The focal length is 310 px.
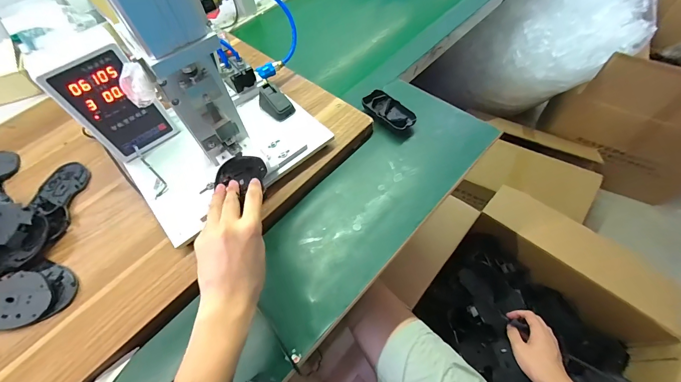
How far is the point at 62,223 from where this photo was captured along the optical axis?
0.508 m

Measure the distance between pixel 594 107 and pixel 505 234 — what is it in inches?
30.33

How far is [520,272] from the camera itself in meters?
0.876

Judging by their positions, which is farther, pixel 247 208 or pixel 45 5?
pixel 45 5

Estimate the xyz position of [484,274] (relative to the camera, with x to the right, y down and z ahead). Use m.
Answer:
(0.406, 0.236, 0.886)

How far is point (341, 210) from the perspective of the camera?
0.529 metres

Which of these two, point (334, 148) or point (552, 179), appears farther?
point (552, 179)

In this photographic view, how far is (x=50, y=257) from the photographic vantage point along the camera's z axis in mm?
481

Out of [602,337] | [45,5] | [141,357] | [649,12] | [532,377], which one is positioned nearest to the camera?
[141,357]

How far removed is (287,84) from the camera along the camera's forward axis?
656 mm

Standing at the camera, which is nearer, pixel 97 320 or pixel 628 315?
pixel 97 320

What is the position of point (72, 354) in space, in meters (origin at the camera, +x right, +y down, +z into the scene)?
(-0.355, 0.217, 0.417)

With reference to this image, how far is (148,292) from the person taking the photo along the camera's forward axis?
449mm

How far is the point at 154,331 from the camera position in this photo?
0.440 metres

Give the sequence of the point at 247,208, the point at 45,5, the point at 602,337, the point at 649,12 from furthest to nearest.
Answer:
the point at 649,12, the point at 602,337, the point at 45,5, the point at 247,208

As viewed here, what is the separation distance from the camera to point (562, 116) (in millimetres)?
1350

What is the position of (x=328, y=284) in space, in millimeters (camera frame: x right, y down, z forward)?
(-17, 138, 462)

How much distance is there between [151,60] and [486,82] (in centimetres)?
126.2

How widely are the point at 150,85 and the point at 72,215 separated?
330 mm

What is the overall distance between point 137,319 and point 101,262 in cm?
11.5

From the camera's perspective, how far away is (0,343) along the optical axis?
421 millimetres

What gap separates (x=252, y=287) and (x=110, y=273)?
27.8 centimetres

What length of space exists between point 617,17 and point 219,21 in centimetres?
115.6
